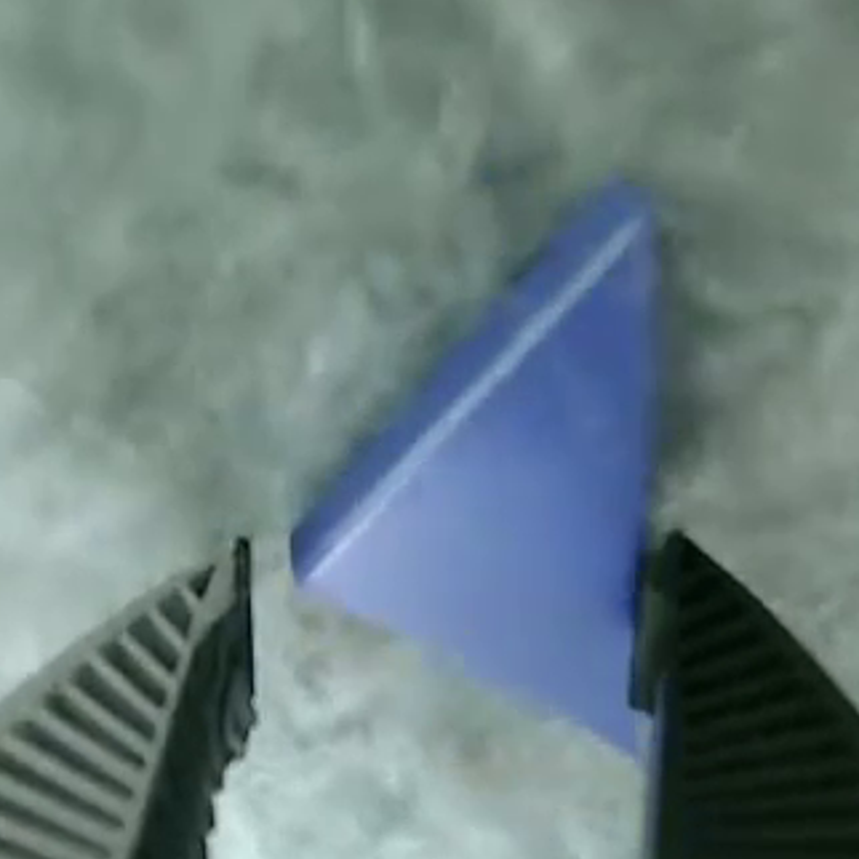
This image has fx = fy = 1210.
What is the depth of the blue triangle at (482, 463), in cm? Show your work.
Physical size ~ 2.9 cm
Edges: (346, 457), (655, 472)
Size in the image = sqrt((655 - 346)**2 + (472 - 457)**2) = 309 px
Distance from the camera = focal length * physical size / size in the image = 1210 * 2.9 / 309 = 11.4 cm
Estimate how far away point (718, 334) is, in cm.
11.4
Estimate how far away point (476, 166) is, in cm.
10.2
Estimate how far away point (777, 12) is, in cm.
9.7
